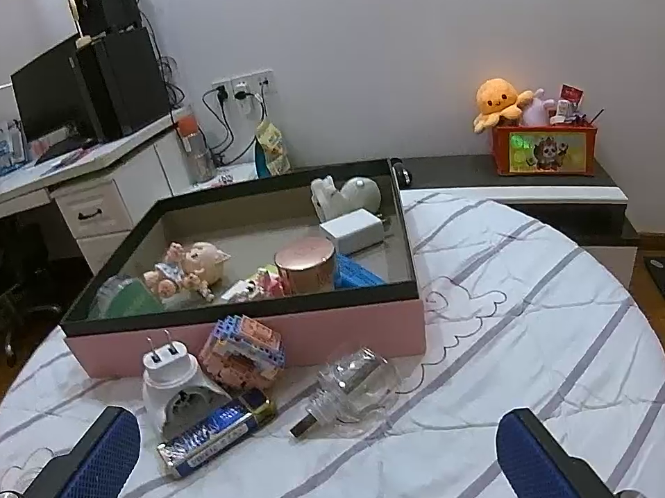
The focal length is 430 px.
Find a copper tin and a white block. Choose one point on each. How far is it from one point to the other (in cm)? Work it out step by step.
Copper tin: pixel (305, 263), depth ≈ 30.4 cm
White block: pixel (353, 230), depth ≈ 38.7 cm
Offset in the image plane ≈ 5.5 cm
Depth offset = 38.7 - 30.4 = 8.3 cm
Straight-line distance = √(offset in the image plane² + depth offset²) = √(5.5² + 8.3²) = 10.0 cm
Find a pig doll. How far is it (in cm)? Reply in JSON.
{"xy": [187, 268], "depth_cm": 38.0}
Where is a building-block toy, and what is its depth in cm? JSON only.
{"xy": [246, 349], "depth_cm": 25.9}
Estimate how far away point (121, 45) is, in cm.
117.0
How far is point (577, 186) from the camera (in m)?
1.048
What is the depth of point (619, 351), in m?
0.230
